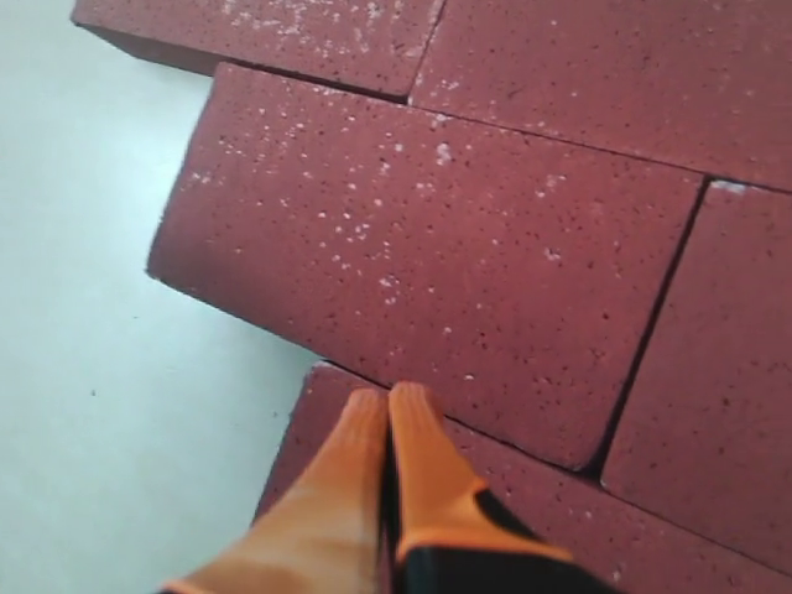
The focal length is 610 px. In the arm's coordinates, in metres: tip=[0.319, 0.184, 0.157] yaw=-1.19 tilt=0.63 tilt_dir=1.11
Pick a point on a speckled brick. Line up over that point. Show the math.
Speckled brick: pixel (702, 446)
Where the gripper would land: (529, 386)
Offset right in the picture ~ 0.057 m
Offset up in the picture ~ -0.016 m
Picture right, in the arm's axes = (cos(yaw), sin(yaw)) = (cos(-1.19), sin(-1.19)) = (0.372, -0.928)
Picture up, in the arm's axes = (-sin(yaw), cos(yaw)) = (0.928, 0.372)
Move = offset right * picture right + offset up * picture up = 0.057 * (0.372, -0.928) + (-0.016) * (0.928, 0.372) = (0.006, -0.059) m
Target = tip + move = (0.319, 0.184) + (0.006, -0.059) = (0.325, 0.125) m
Length of the move = sqrt(0.006**2 + (-0.059)**2) = 0.059 m
Lined up to begin with (within 0.02 m)? 0.059 >= 0.02, so no
